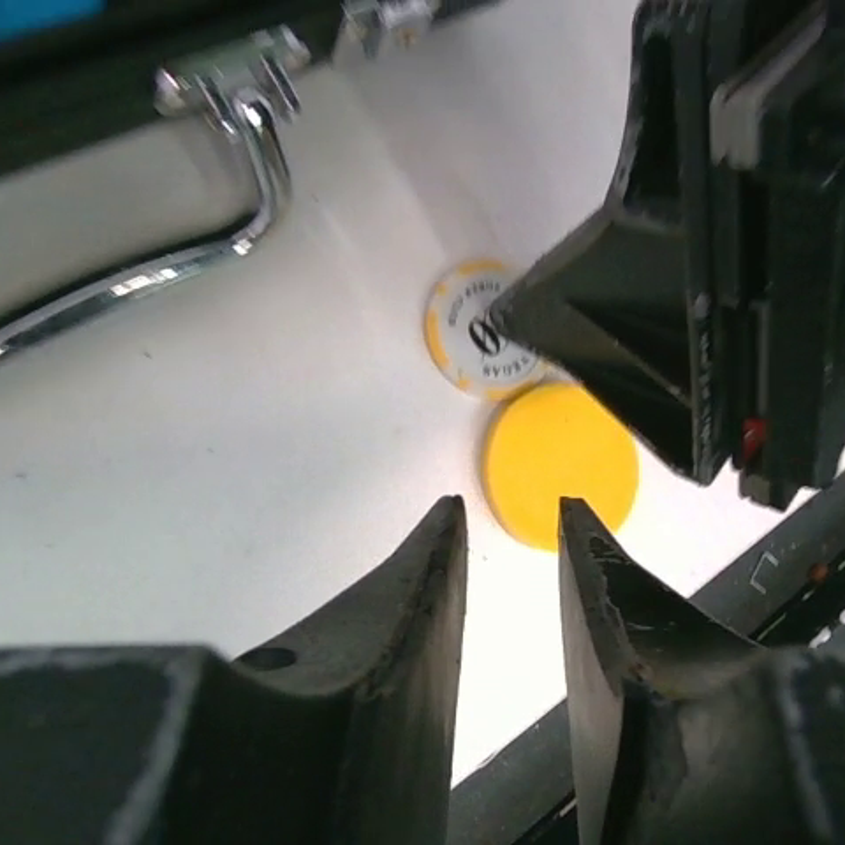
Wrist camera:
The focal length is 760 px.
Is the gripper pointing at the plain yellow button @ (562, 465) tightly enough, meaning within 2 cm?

no

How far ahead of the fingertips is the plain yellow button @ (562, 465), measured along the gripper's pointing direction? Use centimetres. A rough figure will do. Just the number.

5

